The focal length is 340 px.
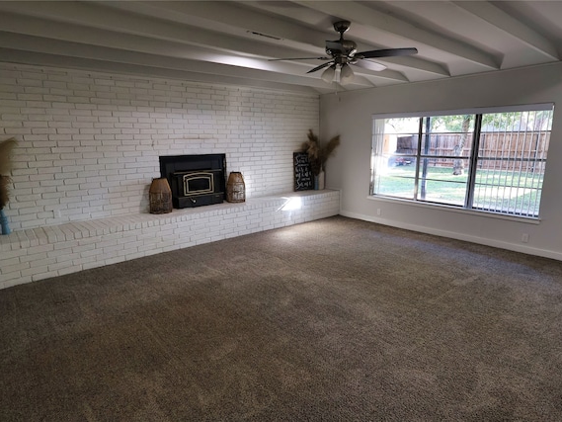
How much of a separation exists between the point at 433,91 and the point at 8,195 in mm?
5906

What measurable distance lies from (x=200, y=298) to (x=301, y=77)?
373 centimetres

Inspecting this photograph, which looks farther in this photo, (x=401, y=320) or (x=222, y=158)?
(x=222, y=158)

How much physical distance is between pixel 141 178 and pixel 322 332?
3.54m

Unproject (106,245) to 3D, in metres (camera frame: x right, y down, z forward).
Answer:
(-2.20, 0.44, 4.29)

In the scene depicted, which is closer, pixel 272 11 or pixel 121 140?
pixel 272 11

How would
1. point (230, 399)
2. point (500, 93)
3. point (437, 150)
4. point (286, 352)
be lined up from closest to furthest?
point (230, 399) → point (286, 352) → point (500, 93) → point (437, 150)

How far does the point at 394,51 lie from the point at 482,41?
152cm

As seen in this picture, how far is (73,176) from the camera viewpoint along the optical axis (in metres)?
4.39

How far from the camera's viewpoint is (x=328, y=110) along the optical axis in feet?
22.3

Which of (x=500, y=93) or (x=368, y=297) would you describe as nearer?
(x=368, y=297)

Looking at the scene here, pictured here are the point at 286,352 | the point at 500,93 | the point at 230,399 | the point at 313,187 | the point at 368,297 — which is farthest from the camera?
the point at 313,187

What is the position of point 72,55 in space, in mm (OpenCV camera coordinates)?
(-2220, -1654, 3623)

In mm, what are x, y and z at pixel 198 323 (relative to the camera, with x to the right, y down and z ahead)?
(-717, 973, 2935)

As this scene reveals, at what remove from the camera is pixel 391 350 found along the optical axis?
253 centimetres

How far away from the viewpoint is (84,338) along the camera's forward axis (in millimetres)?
2738

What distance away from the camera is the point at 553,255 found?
4374 millimetres

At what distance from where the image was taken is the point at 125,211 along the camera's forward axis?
4886 mm

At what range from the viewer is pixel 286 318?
2990 mm

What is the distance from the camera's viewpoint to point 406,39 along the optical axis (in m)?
3.20

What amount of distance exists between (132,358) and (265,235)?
10.7ft

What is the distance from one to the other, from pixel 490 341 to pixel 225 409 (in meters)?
2.06

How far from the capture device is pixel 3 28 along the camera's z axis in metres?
2.78
